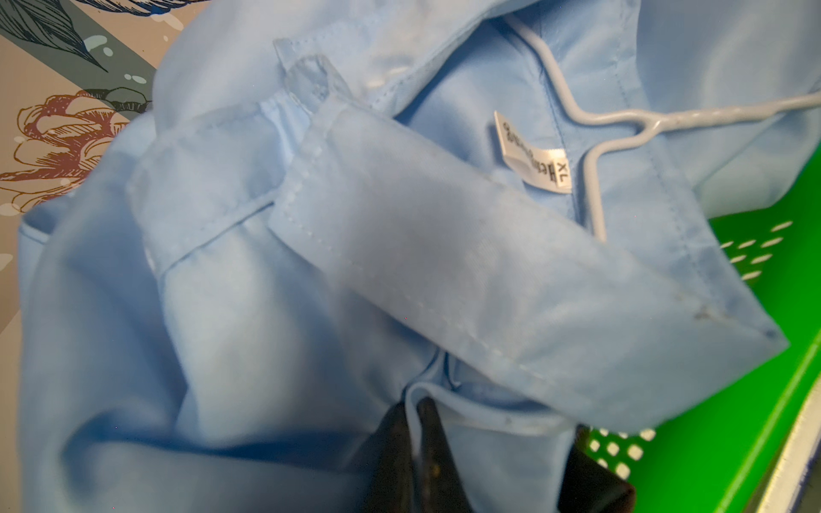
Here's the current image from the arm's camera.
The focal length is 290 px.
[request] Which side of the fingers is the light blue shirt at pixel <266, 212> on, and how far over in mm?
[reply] Left: 43 millimetres
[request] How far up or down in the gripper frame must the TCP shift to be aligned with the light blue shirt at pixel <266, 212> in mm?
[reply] Up: 59 millimetres
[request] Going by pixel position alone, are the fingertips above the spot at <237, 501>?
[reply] Yes
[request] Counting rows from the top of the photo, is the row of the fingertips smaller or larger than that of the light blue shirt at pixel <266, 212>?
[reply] Larger
